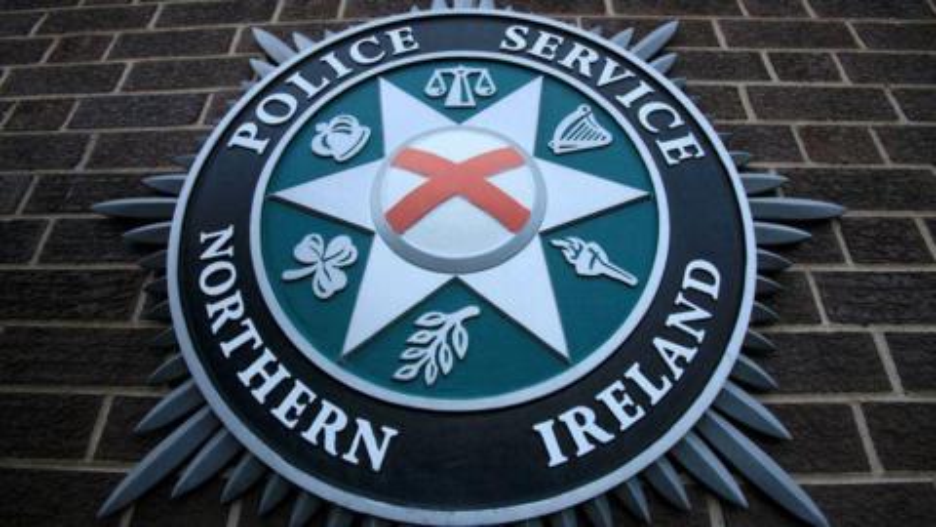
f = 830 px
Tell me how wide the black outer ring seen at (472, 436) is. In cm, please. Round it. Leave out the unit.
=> 64
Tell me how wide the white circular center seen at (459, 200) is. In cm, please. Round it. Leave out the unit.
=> 22
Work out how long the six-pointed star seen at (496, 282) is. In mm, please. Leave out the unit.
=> 465
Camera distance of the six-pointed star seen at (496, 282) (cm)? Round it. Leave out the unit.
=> 100
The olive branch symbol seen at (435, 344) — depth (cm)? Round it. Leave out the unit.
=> 96
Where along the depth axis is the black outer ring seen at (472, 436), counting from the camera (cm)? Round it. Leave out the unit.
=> 92
